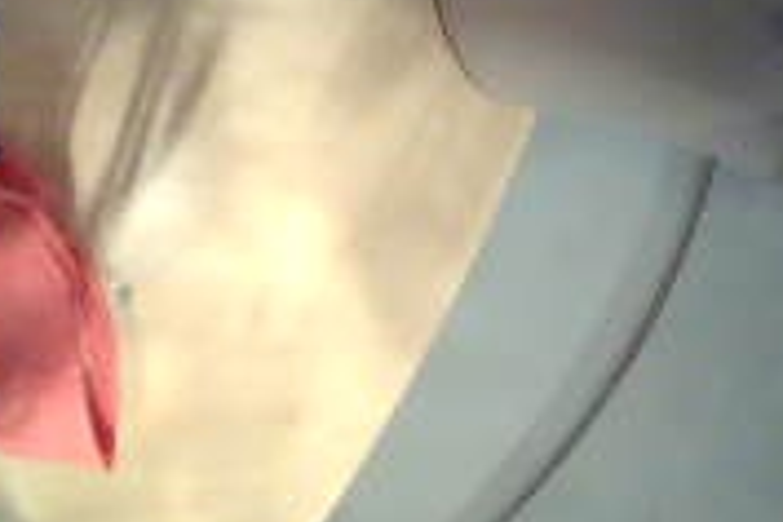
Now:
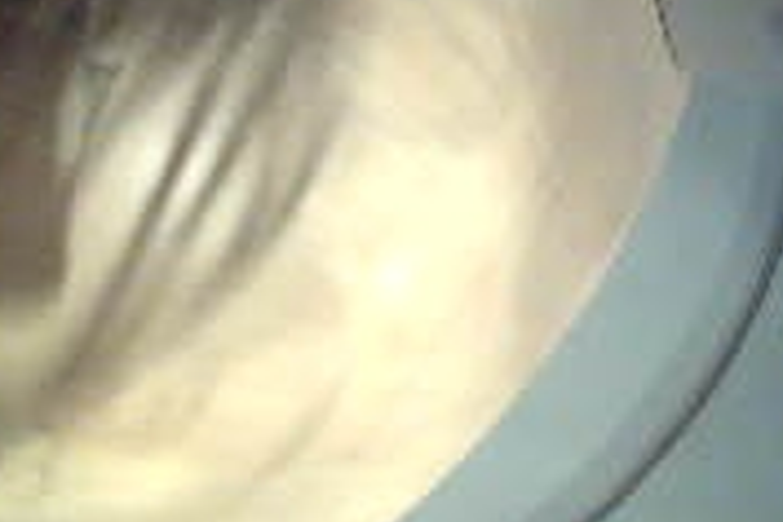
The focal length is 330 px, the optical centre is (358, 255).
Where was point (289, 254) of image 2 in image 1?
[213, 326]
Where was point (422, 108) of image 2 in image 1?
[256, 252]
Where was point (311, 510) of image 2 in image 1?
[276, 459]
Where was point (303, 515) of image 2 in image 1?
[272, 462]
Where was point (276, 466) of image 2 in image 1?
[241, 427]
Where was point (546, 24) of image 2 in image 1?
[326, 171]
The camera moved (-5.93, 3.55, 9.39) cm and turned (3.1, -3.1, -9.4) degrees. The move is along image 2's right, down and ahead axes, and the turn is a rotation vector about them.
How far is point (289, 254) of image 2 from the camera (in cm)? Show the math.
Same point in image 1: (213, 326)
Lens distortion: too large to triangulate
Estimated depth ≈ 7.7 cm
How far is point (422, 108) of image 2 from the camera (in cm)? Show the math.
Same point in image 1: (256, 252)
Lens distortion: too large to triangulate
Estimated depth ≈ 7.6 cm
